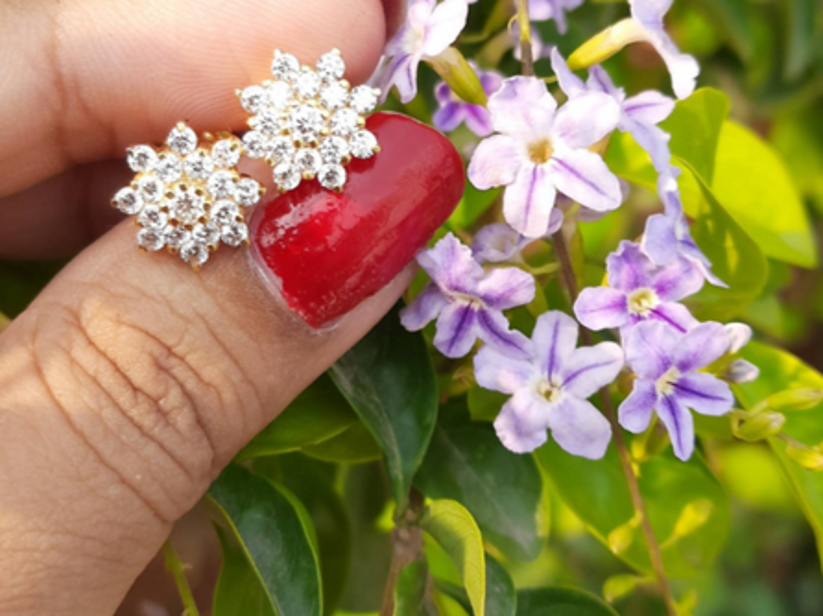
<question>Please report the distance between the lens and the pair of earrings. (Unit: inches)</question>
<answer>About 5.3 inches from the camera.</answer>
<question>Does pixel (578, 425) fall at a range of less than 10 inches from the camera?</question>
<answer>Yes.</answer>
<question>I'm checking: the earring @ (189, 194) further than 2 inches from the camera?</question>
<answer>Yes.</answer>
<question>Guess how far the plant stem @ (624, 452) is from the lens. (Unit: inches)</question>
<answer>Looks like 5.4 inches.</answer>
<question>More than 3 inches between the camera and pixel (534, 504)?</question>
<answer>Yes.</answer>
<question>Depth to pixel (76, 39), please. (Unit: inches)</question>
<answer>6.0 inches, roughly.</answer>
